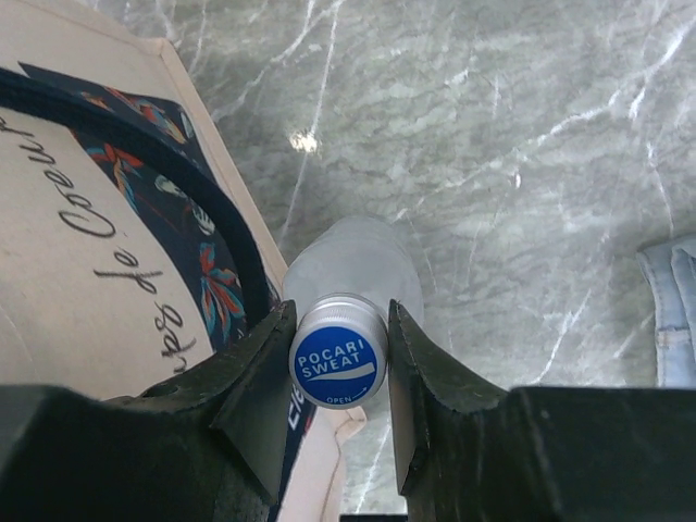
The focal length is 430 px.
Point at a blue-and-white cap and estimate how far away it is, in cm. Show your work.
Position in the image: (339, 343)
Edge pixels: (338, 294), (338, 408)
Apparent span = 408 - 294 = 114 px
True span: about 3.5 cm
Distance = focal length * true span / apparent span = 430 * 3.5 / 114 = 13.2 cm
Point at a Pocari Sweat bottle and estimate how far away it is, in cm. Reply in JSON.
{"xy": [344, 280], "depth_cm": 16.6}
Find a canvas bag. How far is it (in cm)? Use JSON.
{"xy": [98, 301], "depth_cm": 12.9}
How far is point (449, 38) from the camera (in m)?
0.297
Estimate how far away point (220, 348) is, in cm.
17.9
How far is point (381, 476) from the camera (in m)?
0.367
